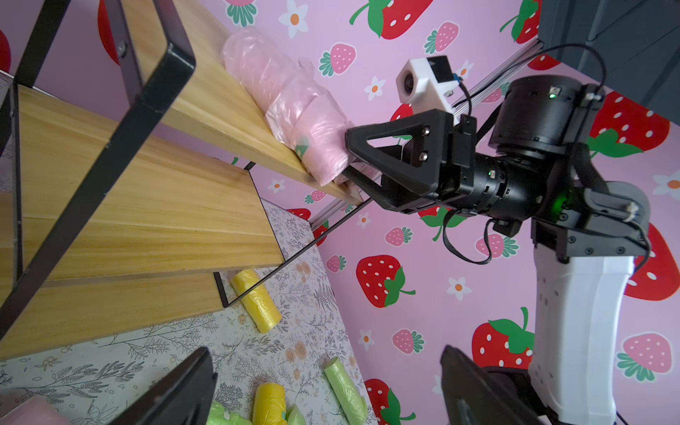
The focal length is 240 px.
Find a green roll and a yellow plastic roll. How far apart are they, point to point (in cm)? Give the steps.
Green roll: at (352, 403), depth ~ 55.9 cm
Yellow plastic roll: at (270, 394), depth ~ 41.0 cm
Gap in the image plane ~ 19.8 cm
Depth gap = 55.9 - 41.0 = 14.9 cm
Total distance = sqrt(gap in the image plane**2 + depth gap**2) = sqrt(19.8**2 + 14.9**2) = 24.8 cm
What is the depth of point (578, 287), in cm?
22.5
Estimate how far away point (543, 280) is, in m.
0.252
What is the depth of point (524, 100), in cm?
21.2
